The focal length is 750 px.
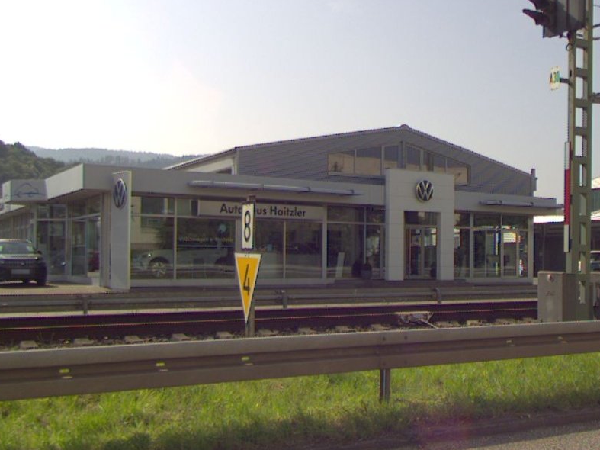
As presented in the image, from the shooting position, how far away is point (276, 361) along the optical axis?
19.0 ft

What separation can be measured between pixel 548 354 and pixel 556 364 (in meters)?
0.49

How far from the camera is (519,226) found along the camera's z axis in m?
36.7

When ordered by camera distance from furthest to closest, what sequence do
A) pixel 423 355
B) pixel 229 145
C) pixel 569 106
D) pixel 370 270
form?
1. pixel 370 270
2. pixel 229 145
3. pixel 569 106
4. pixel 423 355

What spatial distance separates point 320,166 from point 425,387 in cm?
2447

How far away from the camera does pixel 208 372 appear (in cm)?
555

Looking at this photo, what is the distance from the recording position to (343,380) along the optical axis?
708 centimetres

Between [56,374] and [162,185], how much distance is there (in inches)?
867

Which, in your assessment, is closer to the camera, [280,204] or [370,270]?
[280,204]

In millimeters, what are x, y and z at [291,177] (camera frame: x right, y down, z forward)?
(-307, -1775, 29203)

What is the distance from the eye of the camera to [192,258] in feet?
94.7

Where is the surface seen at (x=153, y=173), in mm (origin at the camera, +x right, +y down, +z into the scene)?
(-5075, -1732, 26565)

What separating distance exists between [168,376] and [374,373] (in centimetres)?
192

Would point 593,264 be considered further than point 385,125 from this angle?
No

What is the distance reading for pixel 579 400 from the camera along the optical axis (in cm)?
662

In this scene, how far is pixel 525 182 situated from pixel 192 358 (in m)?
33.6

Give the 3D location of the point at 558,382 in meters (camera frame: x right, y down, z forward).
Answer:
(2.44, 1.42, 6.92)

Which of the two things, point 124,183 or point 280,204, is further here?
point 280,204

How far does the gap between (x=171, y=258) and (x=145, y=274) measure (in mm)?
1126

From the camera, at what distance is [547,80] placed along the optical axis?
10380mm

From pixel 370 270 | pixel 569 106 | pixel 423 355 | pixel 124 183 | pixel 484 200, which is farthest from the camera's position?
pixel 484 200

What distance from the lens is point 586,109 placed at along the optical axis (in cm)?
1053

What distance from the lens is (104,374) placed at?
5204 mm
